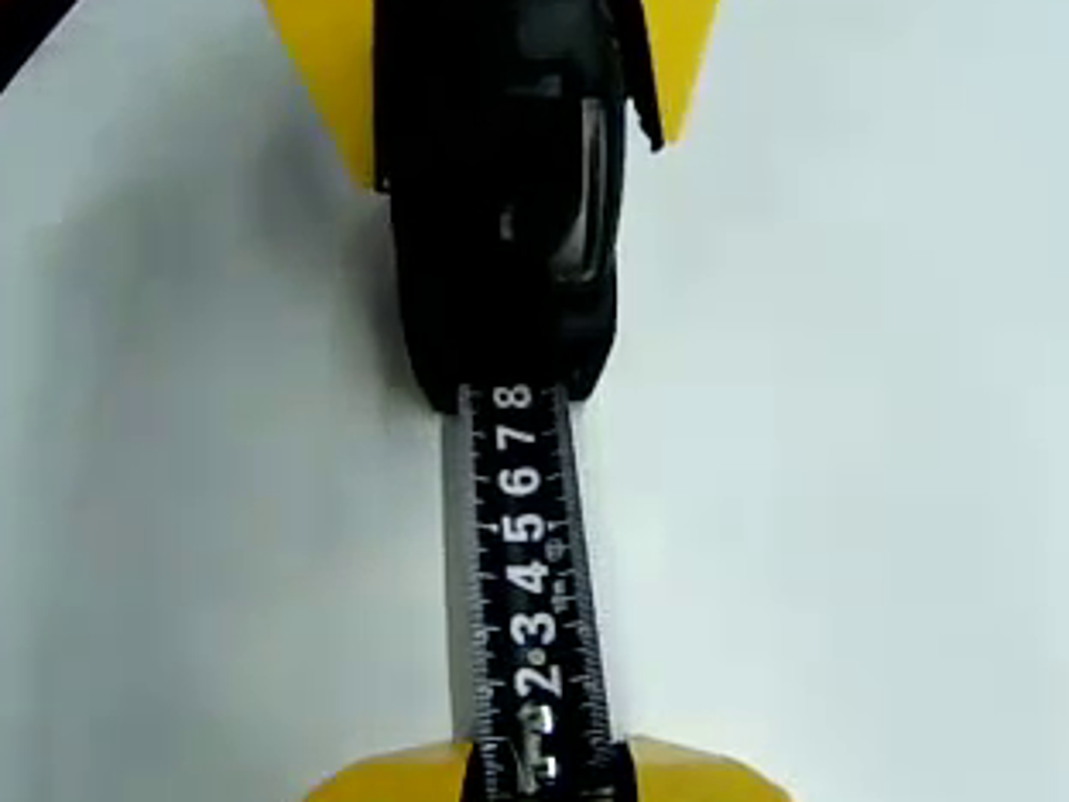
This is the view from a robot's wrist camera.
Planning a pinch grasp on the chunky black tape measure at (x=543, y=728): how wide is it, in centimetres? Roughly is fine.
2 centimetres
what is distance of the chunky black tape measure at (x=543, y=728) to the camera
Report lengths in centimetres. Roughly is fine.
12 centimetres
